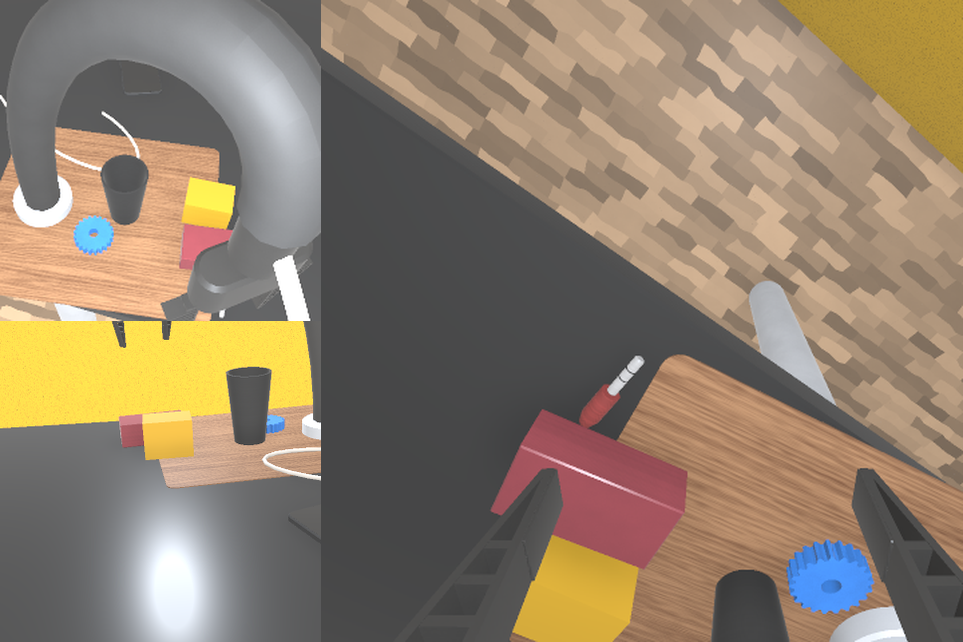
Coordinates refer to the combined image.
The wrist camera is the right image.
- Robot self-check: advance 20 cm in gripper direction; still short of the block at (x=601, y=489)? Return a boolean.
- False
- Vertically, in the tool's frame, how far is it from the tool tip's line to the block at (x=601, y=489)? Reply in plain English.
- The block at (x=601, y=489) is 9.4 cm down.
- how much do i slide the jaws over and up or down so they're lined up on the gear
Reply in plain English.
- That's 8.5 cm right and 18.2 cm down.
